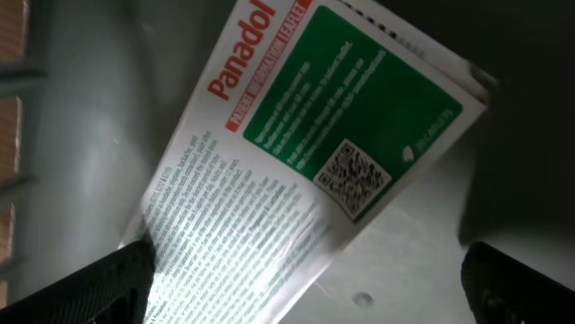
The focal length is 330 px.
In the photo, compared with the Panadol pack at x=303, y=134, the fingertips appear lower.
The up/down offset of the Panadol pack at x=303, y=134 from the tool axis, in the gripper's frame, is 3.7 cm up.
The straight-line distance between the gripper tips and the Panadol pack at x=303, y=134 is 3.8 cm.
